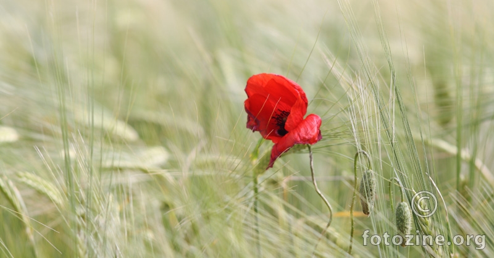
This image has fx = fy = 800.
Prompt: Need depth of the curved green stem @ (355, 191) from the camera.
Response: 15.1 inches.

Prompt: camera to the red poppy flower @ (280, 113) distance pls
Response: 16.5 inches.

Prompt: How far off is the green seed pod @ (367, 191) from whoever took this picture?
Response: 14.8 inches.

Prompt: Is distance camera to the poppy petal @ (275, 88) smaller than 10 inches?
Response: Nope.

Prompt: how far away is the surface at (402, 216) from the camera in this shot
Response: 14.4 inches.

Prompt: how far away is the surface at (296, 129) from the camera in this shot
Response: 15.1 inches.

